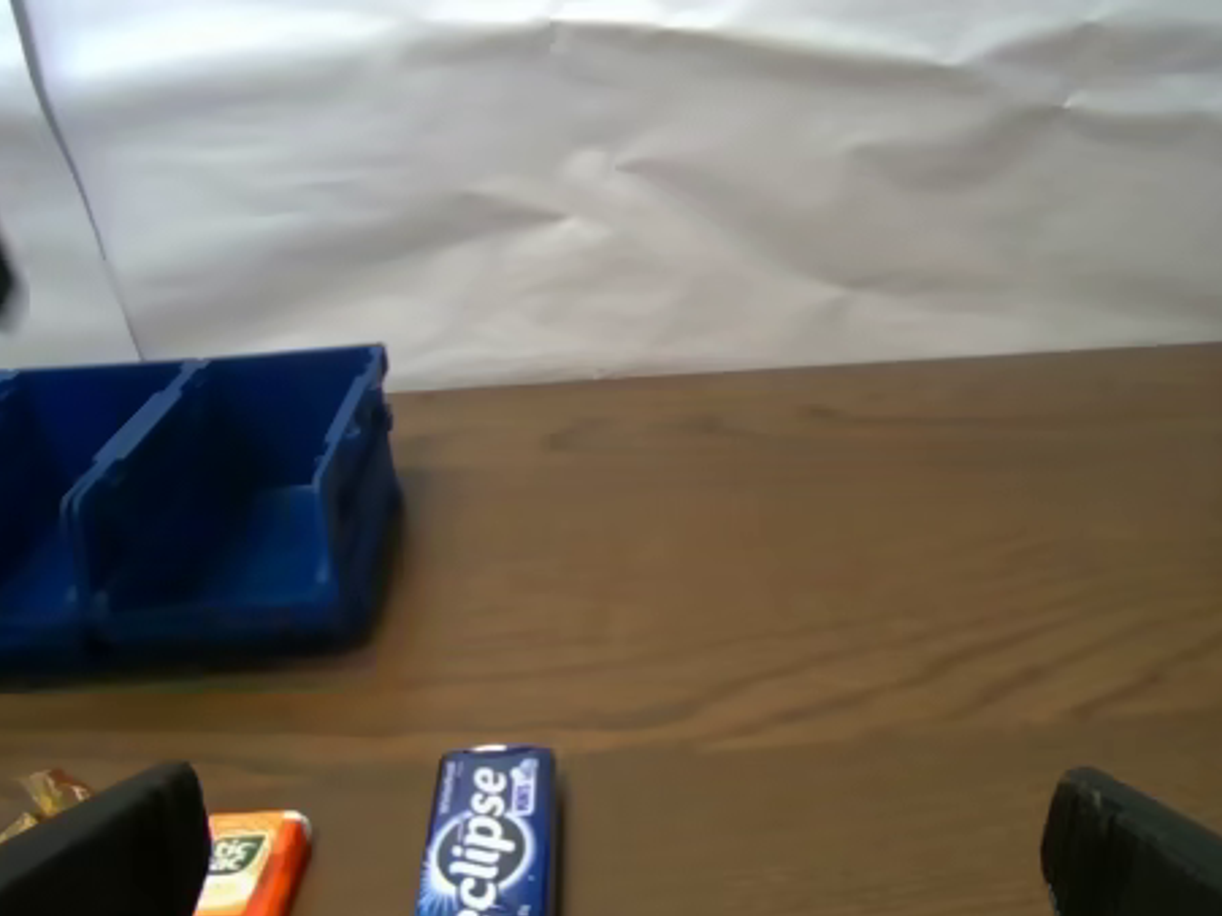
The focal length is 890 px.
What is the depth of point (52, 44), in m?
0.500
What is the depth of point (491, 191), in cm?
55.6
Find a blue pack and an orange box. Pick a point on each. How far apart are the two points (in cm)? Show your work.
Blue pack: at (489, 865), depth ~ 25.8 cm
Orange box: at (261, 852), depth ~ 27.3 cm
Difference in the image plane ~ 7.3 cm
Depth difference = 27.3 - 25.8 = 1.5 cm
Total distance = sqrt(difference in the image plane**2 + depth difference**2) = sqrt(7.3**2 + 1.5**2) = 7.5 cm
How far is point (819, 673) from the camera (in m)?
0.358
